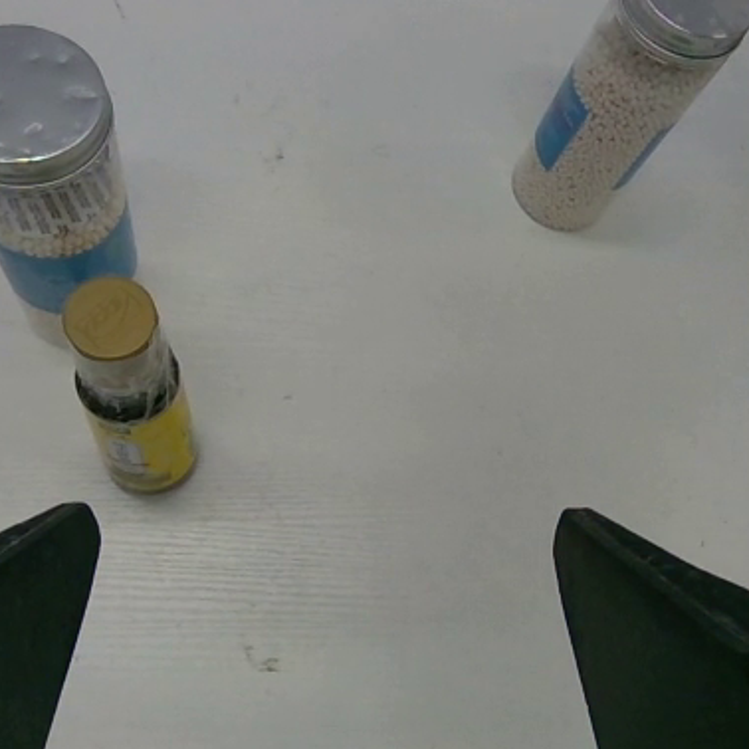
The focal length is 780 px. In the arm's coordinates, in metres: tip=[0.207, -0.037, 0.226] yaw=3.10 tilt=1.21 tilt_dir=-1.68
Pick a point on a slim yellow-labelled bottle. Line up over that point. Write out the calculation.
Slim yellow-labelled bottle: pixel (131, 391)
Spot straight below the gripper: (262, 620)
Offset right in the image ≈ -0.053 m
Offset up in the image ≈ 0.062 m
Image right, in the arm's axes = (cos(yaw), sin(yaw)) = (cos(3.10), sin(3.10)) = (-0.999, 0.042)
Image up, in the arm's axes = (-sin(yaw), cos(yaw)) = (-0.042, -0.999)
Move = offset right * image right + offset up * image up = -0.053 * (-0.999, 0.042) + 0.062 * (-0.042, -0.999) = (0.050, -0.064) m
Target = tip + move = (0.207, -0.037) + (0.050, -0.064) = (0.257, -0.101) m
Length of the move = sqrt(0.050^2 + (-0.064)^2) = 0.081 m
Lined up before moving (within 0.02 m)? 0.081 >= 0.02, so no
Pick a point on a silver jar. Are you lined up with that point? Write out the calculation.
Silver jar: pixel (16, 94)
Spot straight below the gripper: (262, 620)
Offset right in the image ≈ -0.094 m
Offset up in the image ≈ 0.153 m
Image right, in the arm's axes = (cos(yaw), sin(yaw)) = (cos(3.10), sin(3.10)) = (-0.999, 0.042)
Image up, in the arm's axes = (-sin(yaw), cos(yaw)) = (-0.042, -0.999)
Move = offset right * image right + offset up * image up = -0.094 * (-0.999, 0.042) + 0.153 * (-0.042, -0.999) = (0.087, -0.157) m
Target = tip + move = (0.207, -0.037) + (0.087, -0.157) = (0.294, -0.194) m
Length of the move = sqrt(0.087^2 + (-0.157)^2) = 0.179 m
Lined up (within 0.02 m)? 0.179 >= 0.02, so no
